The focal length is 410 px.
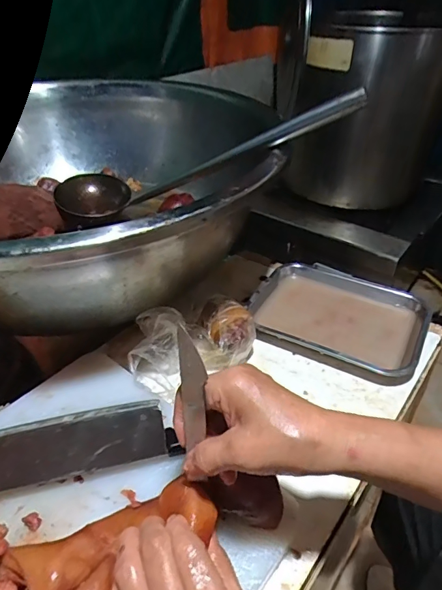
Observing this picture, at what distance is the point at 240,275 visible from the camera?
712mm

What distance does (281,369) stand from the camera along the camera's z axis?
0.533m

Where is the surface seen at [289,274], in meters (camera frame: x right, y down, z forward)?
(0.112, -0.034, 0.675)

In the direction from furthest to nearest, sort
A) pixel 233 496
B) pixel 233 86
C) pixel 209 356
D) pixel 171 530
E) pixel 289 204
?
pixel 233 86, pixel 289 204, pixel 209 356, pixel 233 496, pixel 171 530

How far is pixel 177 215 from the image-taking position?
1.278 feet

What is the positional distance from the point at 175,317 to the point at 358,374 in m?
0.245

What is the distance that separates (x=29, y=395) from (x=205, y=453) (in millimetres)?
291

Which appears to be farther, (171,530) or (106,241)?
(106,241)

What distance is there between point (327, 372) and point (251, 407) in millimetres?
283

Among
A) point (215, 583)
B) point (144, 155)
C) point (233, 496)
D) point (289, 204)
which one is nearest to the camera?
point (215, 583)

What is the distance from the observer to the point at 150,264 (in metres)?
0.456

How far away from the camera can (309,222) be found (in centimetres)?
132.7

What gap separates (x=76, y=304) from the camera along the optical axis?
449 millimetres

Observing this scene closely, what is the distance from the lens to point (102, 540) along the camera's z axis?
1.034ft

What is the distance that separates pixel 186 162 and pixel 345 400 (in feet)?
1.994

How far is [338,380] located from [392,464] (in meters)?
0.254

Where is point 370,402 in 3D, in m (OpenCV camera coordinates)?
(0.178, 0.127, 0.487)

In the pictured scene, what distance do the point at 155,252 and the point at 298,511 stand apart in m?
0.287

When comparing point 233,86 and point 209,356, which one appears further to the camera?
point 233,86

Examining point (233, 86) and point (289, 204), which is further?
point (233, 86)

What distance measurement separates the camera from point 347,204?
4.383 ft

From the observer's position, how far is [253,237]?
55.80 inches

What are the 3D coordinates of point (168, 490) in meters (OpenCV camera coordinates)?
(-0.045, 0.168, 0.353)
